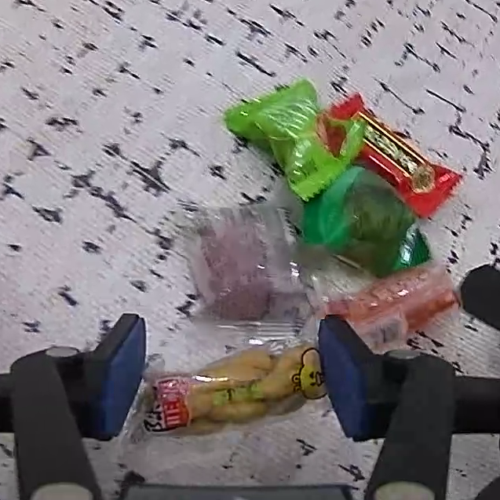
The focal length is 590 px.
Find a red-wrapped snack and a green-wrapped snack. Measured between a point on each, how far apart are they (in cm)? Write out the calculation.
Red-wrapped snack: at (425, 184), depth ≈ 25.3 cm
Green-wrapped snack: at (280, 120), depth ≈ 24.5 cm
Gap in the image plane ≈ 7.1 cm
Depth gap = 25.3 − 24.5 = 0.8 cm
Distance = √(gap in the image plane² + depth gap²) = √(7.1² + 0.8²) = 7.1 cm
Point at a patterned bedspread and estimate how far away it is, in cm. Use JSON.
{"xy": [32, 20], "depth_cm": 26.0}
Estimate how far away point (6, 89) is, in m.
0.239
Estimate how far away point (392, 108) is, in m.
0.290
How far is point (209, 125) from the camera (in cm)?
25.6
